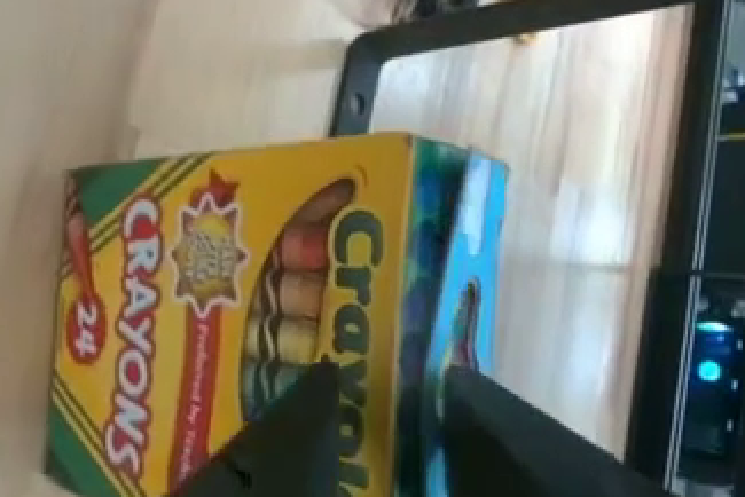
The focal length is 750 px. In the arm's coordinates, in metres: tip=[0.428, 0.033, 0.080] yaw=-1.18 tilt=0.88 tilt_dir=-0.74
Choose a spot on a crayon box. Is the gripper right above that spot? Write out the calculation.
Crayon box: at (255, 262)
Where the gripper would land: (83, 339)
Error right in the picture ~ -0.007 m, after correcting for the viewing angle (in raw pixels, the point is right of the landing spot)
Error up in the picture ~ 0.019 m
Picture right, in the arm's axes = (cos(yaw), sin(yaw)) = (cos(-1.18), sin(-1.18)) = (0.381, -0.925)
Picture up, in the arm's axes = (-sin(yaw), cos(yaw)) = (0.925, 0.381)
Move = error right * picture right + error up * picture up = -0.007 * (0.381, -0.925) + 0.019 * (0.925, 0.381) = (0.015, 0.014) m
Goal = tip + move = (0.428, 0.033) + (0.015, 0.014) = (0.443, 0.047) m
Distance to move = sqrt(0.015**2 + 0.014**2) = 0.021 m
Lined up (within 0.02 m)? 0.021 >= 0.02, so no
